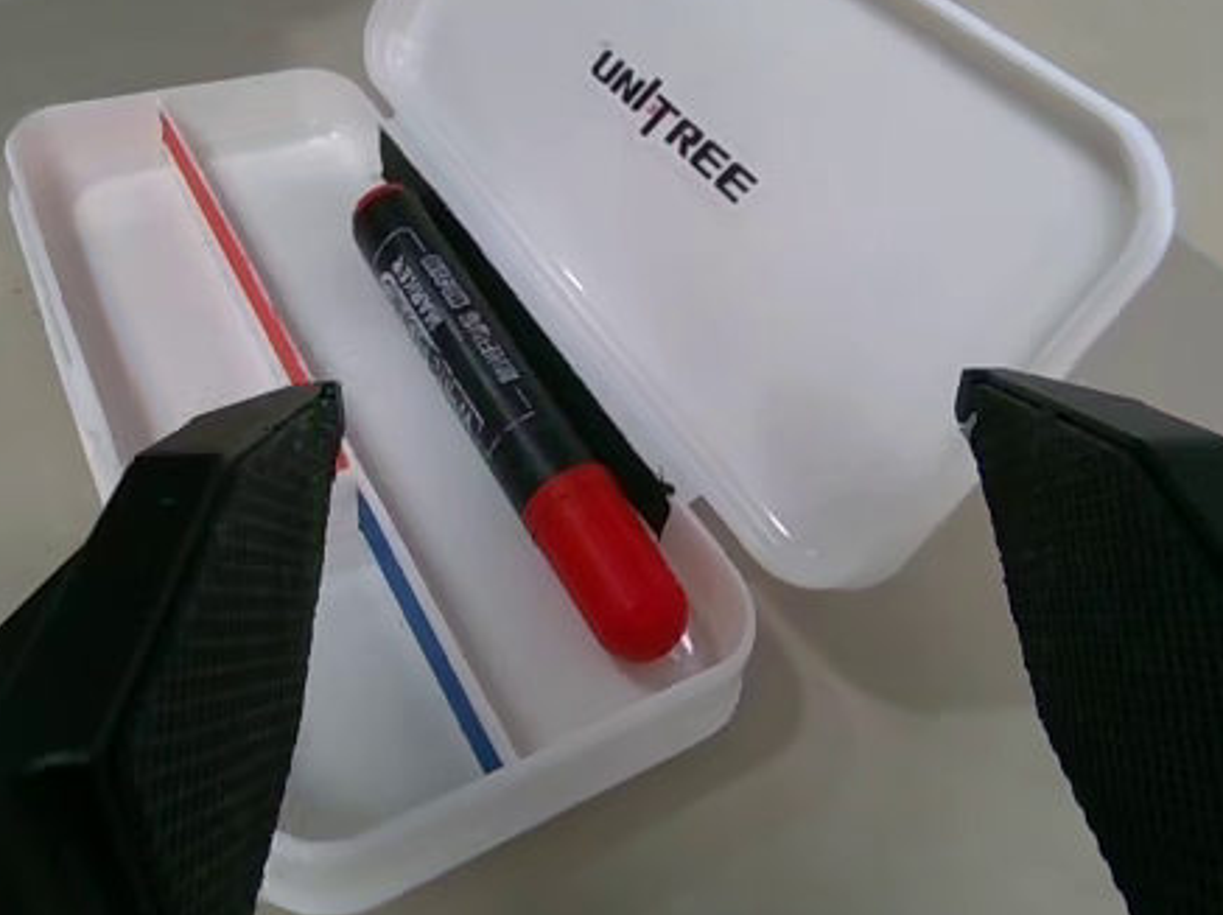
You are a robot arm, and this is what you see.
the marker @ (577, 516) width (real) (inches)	0.6
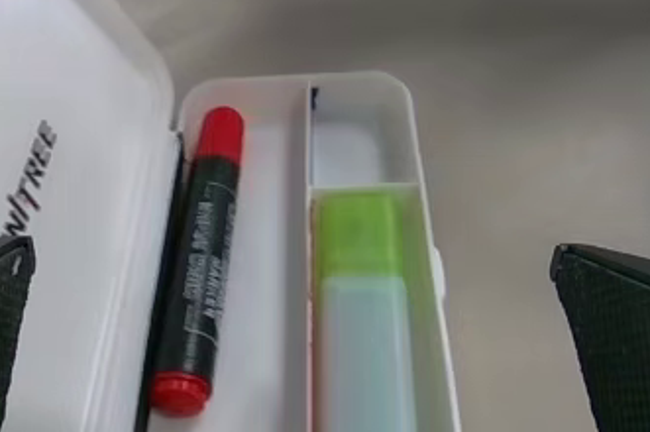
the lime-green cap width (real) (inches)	1.0
